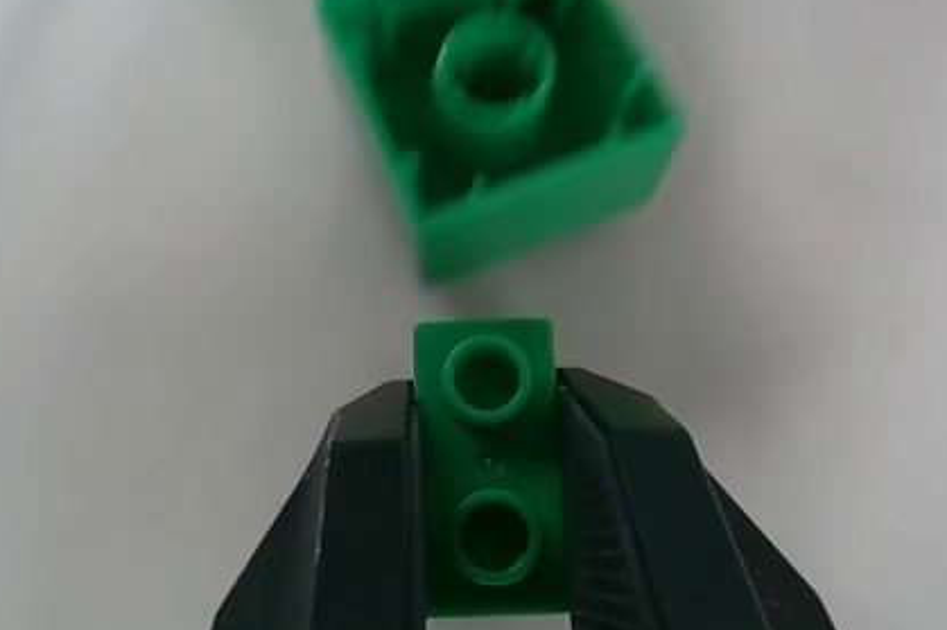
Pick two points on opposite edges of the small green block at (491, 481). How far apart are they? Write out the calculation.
True size: about 3.1 cm
Endpoints: (481, 321), (500, 614)
Apparent size = sqrt((500 - 481)^2 + (614 - 321)^2) = 294 px
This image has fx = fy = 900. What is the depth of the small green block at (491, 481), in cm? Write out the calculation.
Depth = focal length * true size / apparent size = 900 * 3.1 / 294 = 9.5 cm
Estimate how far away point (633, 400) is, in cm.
8.4
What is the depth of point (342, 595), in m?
0.064
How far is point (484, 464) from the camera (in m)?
0.094
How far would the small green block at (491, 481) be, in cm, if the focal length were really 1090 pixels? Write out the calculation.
Depth = focal length * true size / apparent size = 1090 * 3.1 / 294 = 11.5 cm
